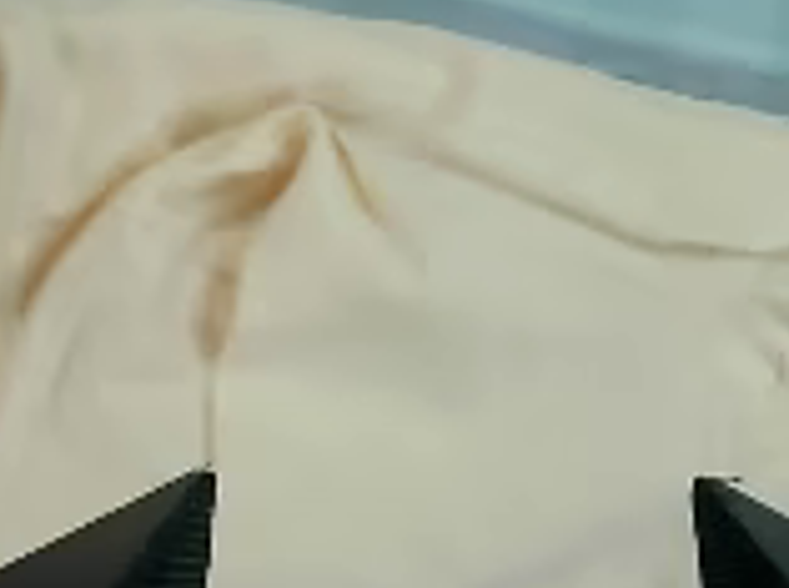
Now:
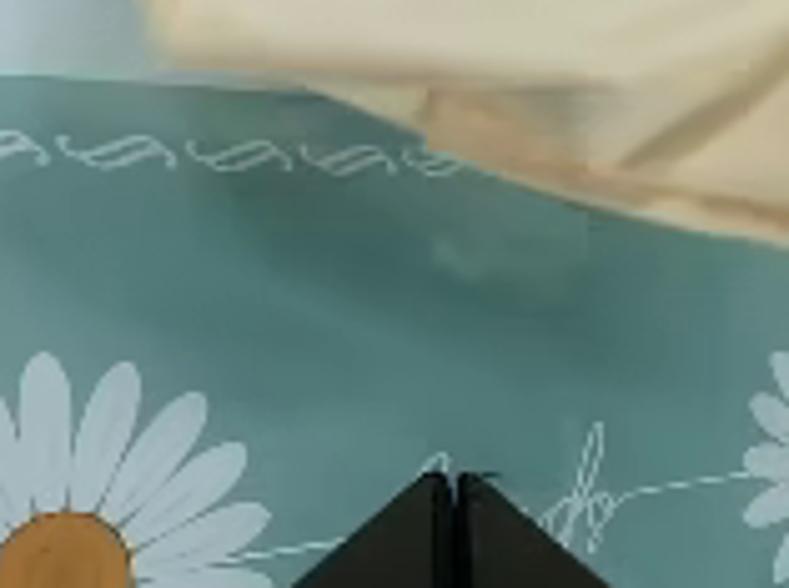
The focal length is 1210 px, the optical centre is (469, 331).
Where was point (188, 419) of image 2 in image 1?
out of view
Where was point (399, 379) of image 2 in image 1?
out of view
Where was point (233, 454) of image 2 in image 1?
out of view
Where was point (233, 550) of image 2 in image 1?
out of view
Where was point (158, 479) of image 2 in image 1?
out of view
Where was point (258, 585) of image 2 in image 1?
out of view
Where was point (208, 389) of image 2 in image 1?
out of view
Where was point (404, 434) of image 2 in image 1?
out of view
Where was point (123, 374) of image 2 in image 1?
out of view
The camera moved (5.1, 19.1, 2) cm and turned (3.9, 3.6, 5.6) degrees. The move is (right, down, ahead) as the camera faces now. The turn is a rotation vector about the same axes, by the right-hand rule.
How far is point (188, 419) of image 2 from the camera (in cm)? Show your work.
Same point in image 1: out of view, so can't triangulate
Depth by eye: about 32.9 cm
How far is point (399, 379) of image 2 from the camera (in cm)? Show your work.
Same point in image 1: out of view, so can't triangulate
Depth by eye: about 36.6 cm
